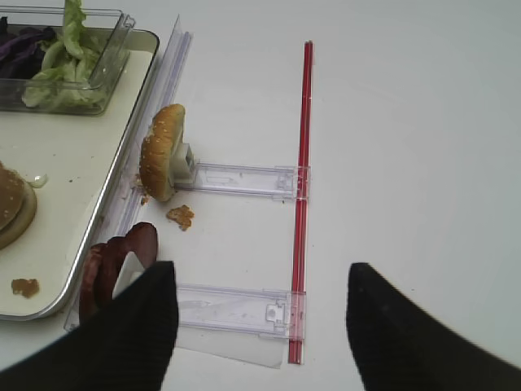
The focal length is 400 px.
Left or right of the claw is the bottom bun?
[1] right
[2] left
[2] left
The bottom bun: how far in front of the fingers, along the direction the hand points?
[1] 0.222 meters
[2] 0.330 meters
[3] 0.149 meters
[1] 0.222 meters
